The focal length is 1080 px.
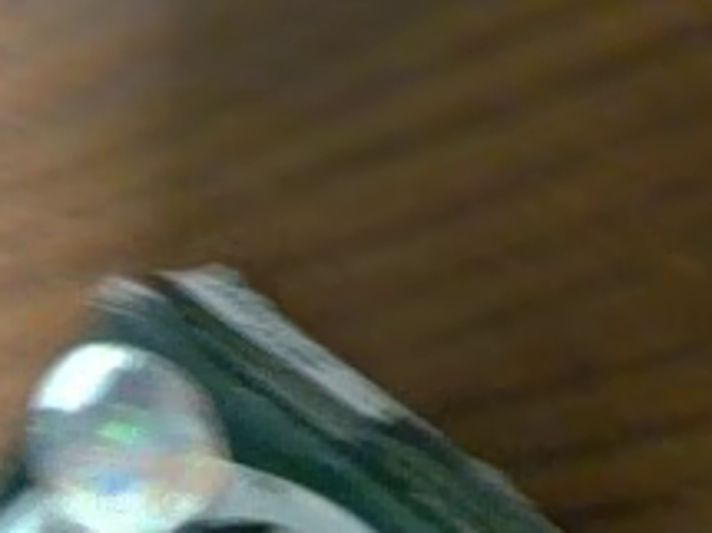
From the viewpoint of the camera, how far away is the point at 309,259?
0.381ft

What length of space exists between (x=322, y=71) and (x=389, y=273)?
0.073ft

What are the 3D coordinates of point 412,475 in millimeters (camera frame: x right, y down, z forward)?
(5, 19, 95)

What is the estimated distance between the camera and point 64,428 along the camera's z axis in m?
0.10

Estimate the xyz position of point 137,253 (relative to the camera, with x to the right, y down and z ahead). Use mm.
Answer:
(-24, -1, 123)

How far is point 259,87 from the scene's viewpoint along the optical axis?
118mm

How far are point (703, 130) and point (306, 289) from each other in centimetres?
4.4

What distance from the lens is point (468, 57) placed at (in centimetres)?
11.0

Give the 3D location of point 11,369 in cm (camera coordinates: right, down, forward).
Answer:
(-4.0, 1.2, 12.9)

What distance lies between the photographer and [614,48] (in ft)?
0.35

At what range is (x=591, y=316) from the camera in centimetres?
10.7

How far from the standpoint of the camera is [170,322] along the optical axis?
0.317 ft

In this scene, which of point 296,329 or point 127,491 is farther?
point 296,329

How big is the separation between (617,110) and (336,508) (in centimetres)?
4.8

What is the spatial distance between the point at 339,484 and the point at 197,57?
54 mm

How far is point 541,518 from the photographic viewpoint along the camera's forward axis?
0.11 metres

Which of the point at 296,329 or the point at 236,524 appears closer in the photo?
the point at 236,524

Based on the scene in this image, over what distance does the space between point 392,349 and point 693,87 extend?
4.0 centimetres

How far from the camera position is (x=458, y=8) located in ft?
0.36

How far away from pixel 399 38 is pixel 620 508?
53 millimetres
